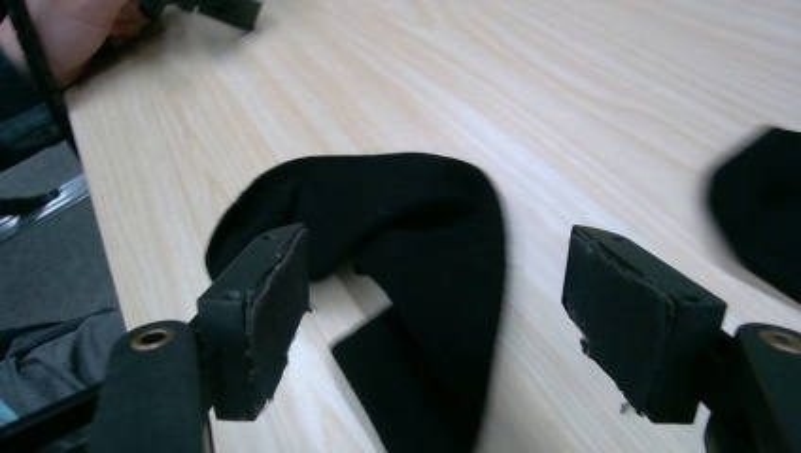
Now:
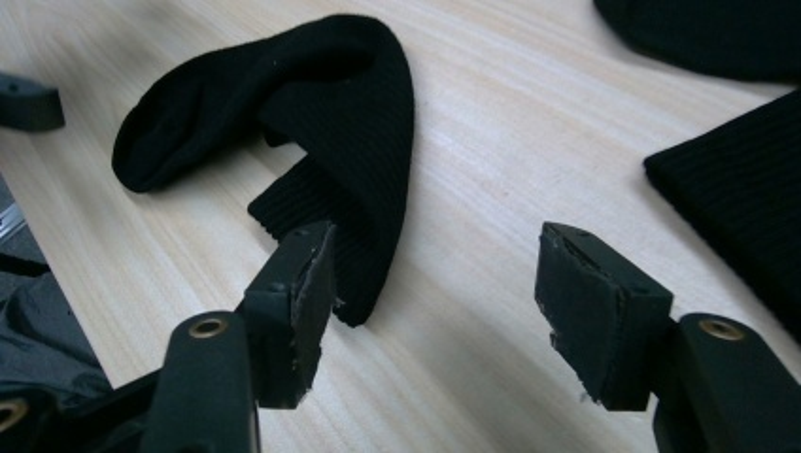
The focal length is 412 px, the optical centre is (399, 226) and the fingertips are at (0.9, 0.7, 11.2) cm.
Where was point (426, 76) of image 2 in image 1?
[520, 237]
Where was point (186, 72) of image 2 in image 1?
[287, 170]
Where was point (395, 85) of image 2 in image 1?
[488, 234]
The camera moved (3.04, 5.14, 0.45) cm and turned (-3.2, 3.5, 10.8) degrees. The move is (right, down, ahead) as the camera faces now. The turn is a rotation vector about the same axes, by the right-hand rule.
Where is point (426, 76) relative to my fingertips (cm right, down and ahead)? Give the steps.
Same point in image 1: (520, 237)
Lens distortion: small
Corrected for the turn = (520, 237) rotated by (3.2, -3.5, -10.8) degrees = (491, 194)
Disparity in y = 194 − 76 = 118 px
Pixels from centre = 194 − 226 = -32 px
Depth = (focal length × move down − pixels from centre × move ahead) ÷ disparity = (412 × 5.14 − (-32) × 0.45) ÷ 118 = (2117.68 − (-14.4)) ÷ 118 = 2132.08 ÷ 118 = 18.1 cm
Right of the camera = (x − centre x) × depth ÷ focal length = (426 − 399) × 18.1 ÷ 412 = 1.2 cm
Down from the camera = (y − centre y) × depth ÷ focal length = (76 − 226) × 18.1 ÷ 412 = -6.6 cm
From the fingertips = (right, down, depth) − fingertips = (1.2, -6.6, 18.1) − (0.9, 0.7, 11.2) = (0.3, -7.3, 6.9) cm
If I closed now, would that point be between the fingertips? no
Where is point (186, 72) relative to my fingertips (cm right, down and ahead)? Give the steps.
Same point in image 1: (287, 170)
Lens distortion: small
Corrected for the turn = (287, 170) rotated by (3.2, -3.5, -10.8) degrees = (248, 170)
Disparity in y = 170 − 72 = 98 px
Pixels from centre = 170 − 226 = -56 px
Depth = (focal length × move down − pixels from centre × move ahead) ÷ disparity = (412 × 5.14 − (-56) × 0.45) ÷ 98 = (2117.68 − (-25.2)) ÷ 98 = 2142.88 ÷ 98 = 21.9 cm
Right of the camera ≈ -11.5 cm
Down from the camera ≈ -8.2 cm
From the fingertips = (right, down, depth) − fingertips = (-11.5, -8.2, 21.9) − (0.9, 0.7, 11.2) = (-12.4, -8.9, 10.7) cm
If I closed now, would that point be between the fingertips? no
